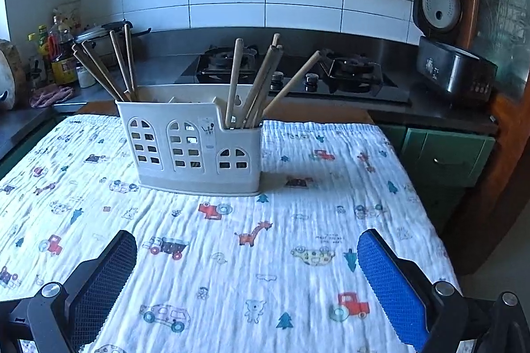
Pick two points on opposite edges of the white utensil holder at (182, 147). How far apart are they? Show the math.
Real size ≈ 15.7 cm
Edges: (188, 84), (188, 193)
Apparent size = 193 − 84 = 109 px
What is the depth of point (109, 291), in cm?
8.2
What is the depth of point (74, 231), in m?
0.324
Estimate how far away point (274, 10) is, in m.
1.043
